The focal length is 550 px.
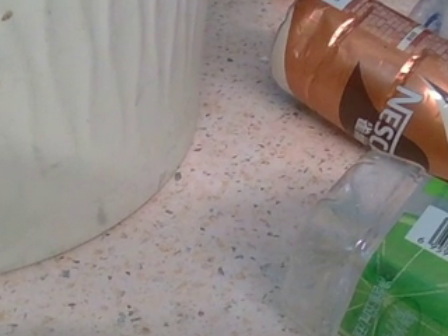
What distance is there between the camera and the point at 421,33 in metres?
0.24

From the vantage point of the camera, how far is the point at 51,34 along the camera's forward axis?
5.80 inches

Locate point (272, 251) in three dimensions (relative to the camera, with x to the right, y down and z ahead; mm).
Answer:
(20, 34, 220)

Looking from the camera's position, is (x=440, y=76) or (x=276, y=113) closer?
(x=440, y=76)

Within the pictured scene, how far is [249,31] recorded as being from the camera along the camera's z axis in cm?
35.4

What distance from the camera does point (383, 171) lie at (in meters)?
0.18

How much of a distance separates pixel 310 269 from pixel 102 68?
0.09 metres

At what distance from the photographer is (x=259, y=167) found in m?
0.26

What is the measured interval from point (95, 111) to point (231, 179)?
9.1 cm

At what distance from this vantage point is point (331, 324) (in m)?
0.17

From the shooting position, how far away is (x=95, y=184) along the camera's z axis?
0.19 metres

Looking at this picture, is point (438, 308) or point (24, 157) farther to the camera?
point (24, 157)

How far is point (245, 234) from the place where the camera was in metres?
0.23

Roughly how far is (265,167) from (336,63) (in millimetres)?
56

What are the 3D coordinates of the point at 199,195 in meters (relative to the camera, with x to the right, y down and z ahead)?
(-0.011, 0.012, 0.242)

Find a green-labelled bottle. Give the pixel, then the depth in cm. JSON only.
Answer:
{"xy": [438, 309], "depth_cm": 14.3}

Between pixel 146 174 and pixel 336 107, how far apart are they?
95 mm

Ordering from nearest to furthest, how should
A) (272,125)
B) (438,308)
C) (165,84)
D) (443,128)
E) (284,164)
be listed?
(438,308), (165,84), (443,128), (284,164), (272,125)
